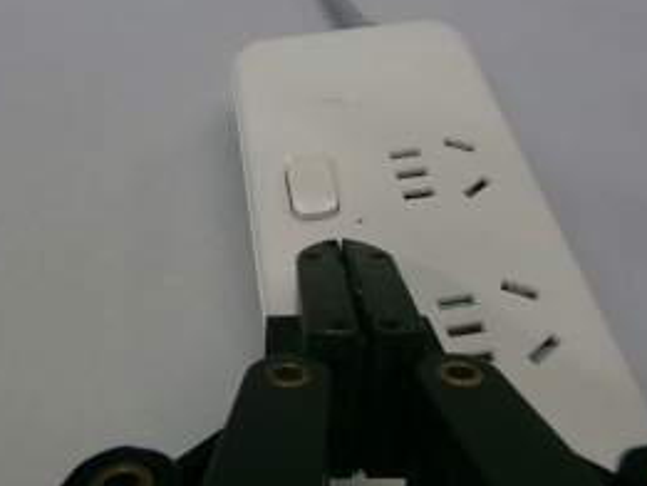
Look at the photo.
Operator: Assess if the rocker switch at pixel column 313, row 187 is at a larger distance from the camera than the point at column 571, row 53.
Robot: no
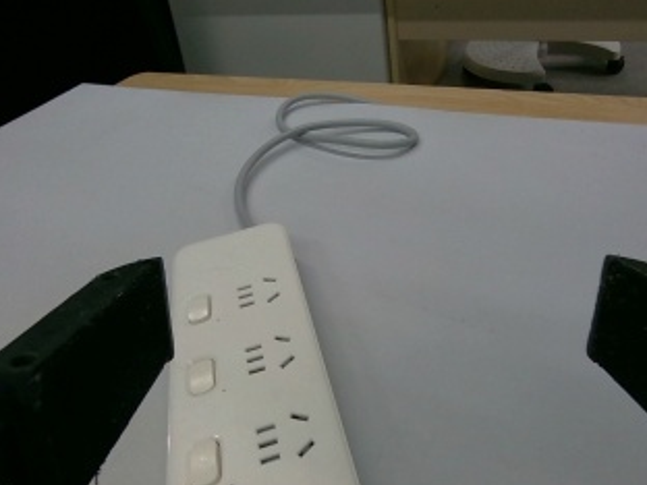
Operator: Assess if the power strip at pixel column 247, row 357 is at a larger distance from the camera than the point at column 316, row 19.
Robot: no
